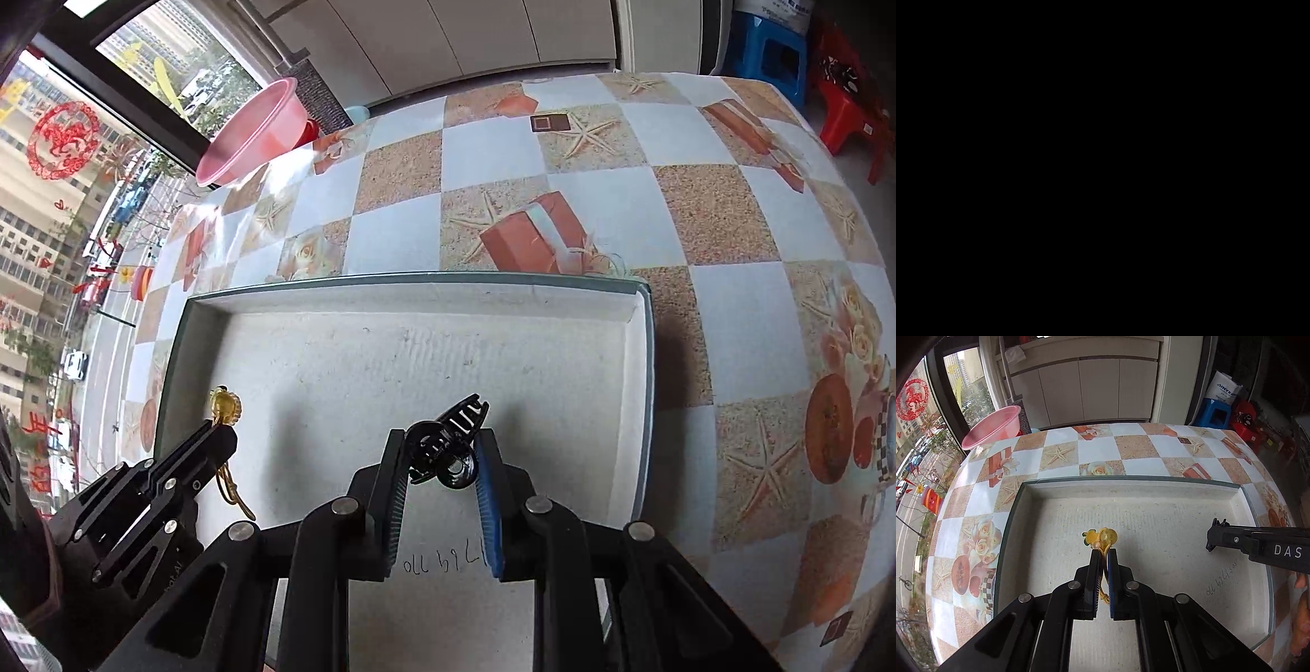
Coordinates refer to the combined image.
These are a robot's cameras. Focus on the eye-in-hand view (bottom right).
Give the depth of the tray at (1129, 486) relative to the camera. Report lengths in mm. 176 mm.
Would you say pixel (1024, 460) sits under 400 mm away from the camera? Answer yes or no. Yes.
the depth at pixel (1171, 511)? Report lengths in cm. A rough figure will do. 18 cm.
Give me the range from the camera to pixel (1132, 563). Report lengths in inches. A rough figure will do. 6 in.
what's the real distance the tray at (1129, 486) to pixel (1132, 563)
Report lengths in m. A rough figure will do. 0.08 m.
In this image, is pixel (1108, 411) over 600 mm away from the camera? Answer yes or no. Yes.
